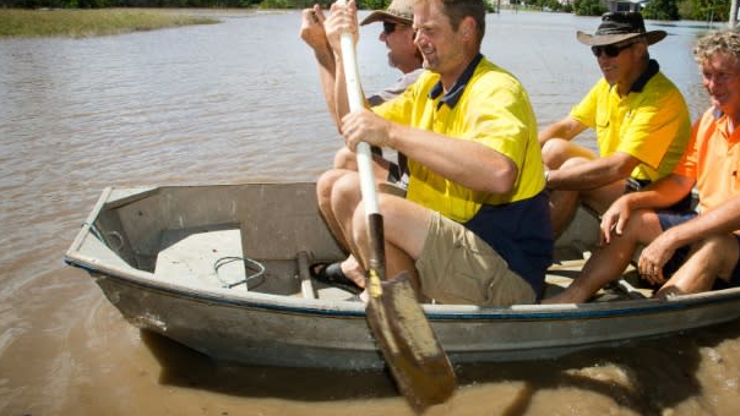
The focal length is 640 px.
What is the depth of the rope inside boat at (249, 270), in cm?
411.7
